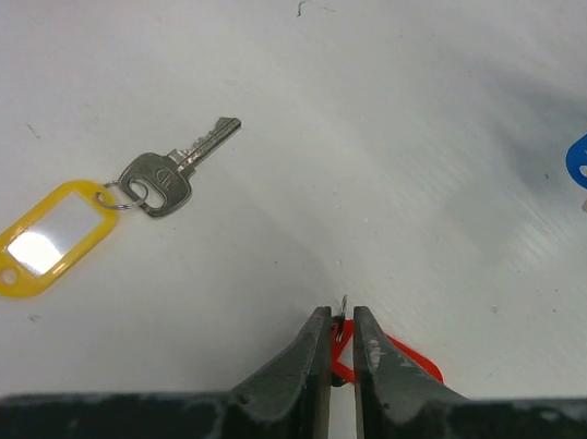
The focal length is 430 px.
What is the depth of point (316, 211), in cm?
17.1
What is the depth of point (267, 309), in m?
0.16
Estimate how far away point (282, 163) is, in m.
0.17
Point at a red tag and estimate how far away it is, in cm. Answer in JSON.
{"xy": [339, 369], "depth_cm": 15.0}
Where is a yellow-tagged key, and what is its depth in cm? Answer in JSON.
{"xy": [69, 222], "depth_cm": 14.9}
